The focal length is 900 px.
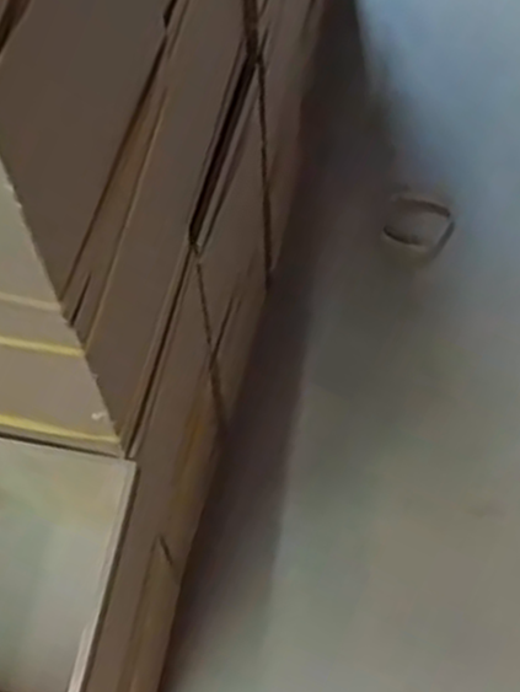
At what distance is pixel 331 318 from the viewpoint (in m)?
0.660

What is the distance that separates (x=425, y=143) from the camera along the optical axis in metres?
0.735

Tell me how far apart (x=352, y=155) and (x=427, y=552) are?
0.305m

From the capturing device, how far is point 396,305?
673 millimetres

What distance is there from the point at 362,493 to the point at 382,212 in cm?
22.2

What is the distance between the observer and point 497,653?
55.2cm

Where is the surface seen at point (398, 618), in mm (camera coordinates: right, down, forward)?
(91, 177, 567)

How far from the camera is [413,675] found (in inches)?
21.55

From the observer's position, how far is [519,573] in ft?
1.884

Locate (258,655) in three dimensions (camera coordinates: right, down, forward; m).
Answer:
(-0.001, 0.198, 0.554)

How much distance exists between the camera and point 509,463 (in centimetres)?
60.7

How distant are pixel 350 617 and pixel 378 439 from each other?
125mm

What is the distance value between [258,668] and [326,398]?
0.191 metres

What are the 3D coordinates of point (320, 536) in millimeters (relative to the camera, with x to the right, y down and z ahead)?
(40, 127, 591)

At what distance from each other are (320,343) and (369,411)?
0.061m

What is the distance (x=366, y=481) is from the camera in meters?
0.608

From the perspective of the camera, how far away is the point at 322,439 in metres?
0.619
